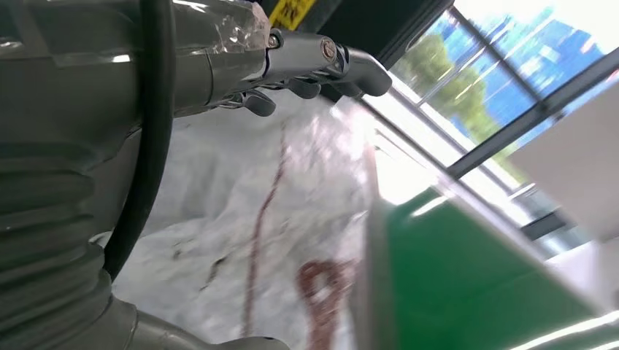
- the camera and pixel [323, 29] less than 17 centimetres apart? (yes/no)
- no
